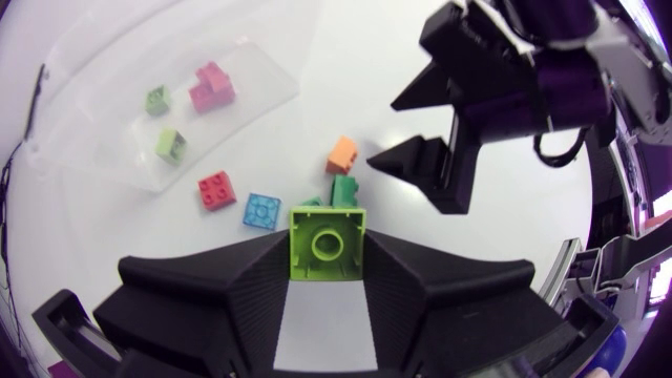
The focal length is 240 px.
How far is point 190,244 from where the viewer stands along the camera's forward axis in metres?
0.218

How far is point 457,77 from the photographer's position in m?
0.129

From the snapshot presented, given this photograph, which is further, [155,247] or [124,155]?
[124,155]

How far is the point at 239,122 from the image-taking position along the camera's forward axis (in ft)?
0.884

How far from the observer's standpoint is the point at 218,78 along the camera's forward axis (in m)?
0.256

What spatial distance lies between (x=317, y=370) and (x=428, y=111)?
0.350m

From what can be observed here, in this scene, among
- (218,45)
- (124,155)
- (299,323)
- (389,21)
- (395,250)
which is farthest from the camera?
(389,21)

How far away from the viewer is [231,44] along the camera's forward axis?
310 mm

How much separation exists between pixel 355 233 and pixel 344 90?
0.240 m

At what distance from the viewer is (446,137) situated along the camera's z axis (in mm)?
292

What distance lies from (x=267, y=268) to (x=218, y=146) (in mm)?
227

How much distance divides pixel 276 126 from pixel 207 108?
0.095 meters

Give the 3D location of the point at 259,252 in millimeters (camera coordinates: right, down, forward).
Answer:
(-19, 24, 64)

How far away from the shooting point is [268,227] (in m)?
0.217

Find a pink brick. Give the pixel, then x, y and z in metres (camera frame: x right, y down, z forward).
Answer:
[213,86], at (-0.138, -0.104, 0.257)

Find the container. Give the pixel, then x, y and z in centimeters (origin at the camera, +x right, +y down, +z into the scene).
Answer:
(261, 78), at (-8.6, -12.5, 29.4)

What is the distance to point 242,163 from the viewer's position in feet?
0.832

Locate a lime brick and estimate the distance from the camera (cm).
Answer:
[330, 240], 9.8 cm

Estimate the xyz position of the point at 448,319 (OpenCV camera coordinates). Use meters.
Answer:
(0.024, 0.029, 0.036)
